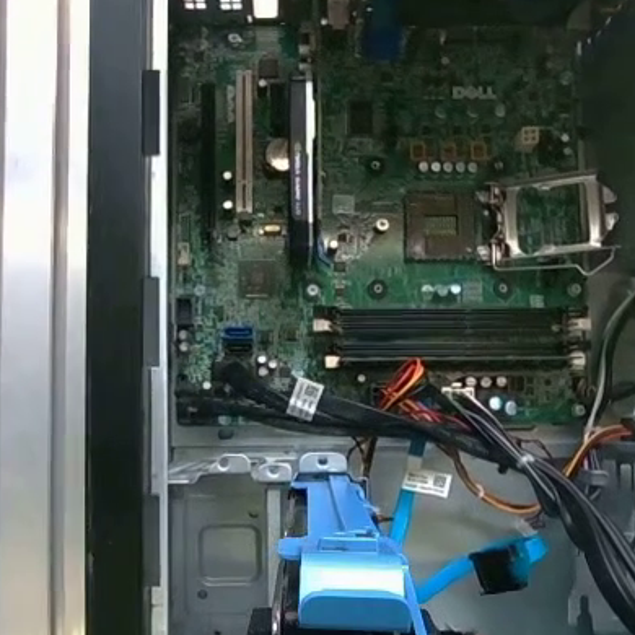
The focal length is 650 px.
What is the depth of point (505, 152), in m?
0.390
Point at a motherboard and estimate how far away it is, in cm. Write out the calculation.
Position in the image: (339, 147)
Edge pixels: (380, 33), (380, 385)
Size in the image = 385 − 33 = 352 px
Real size ≈ 21.1 cm
Depth = focal length × real size ÷ size in the image = 650 × 21.1 ÷ 352 = 39.0 cm
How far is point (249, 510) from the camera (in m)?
0.389
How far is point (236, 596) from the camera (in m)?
0.387
